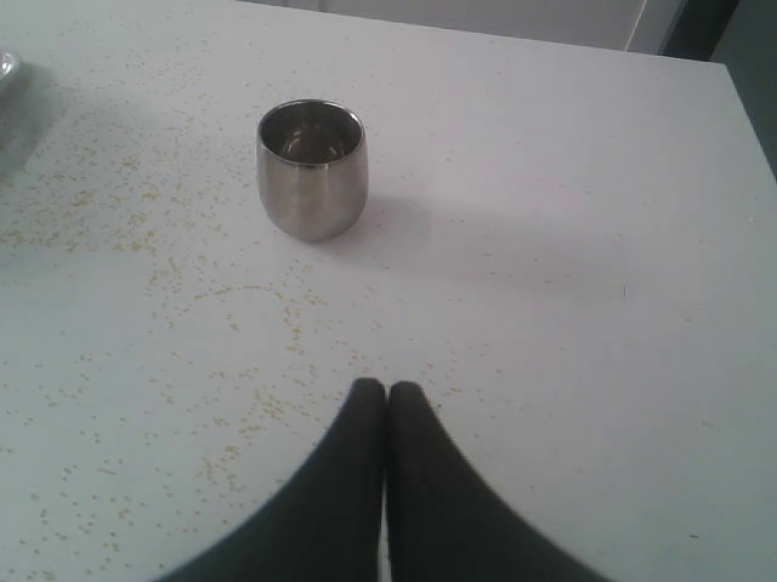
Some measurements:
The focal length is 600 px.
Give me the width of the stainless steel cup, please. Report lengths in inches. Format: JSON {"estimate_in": 2.8}
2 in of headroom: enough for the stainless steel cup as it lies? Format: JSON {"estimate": false}
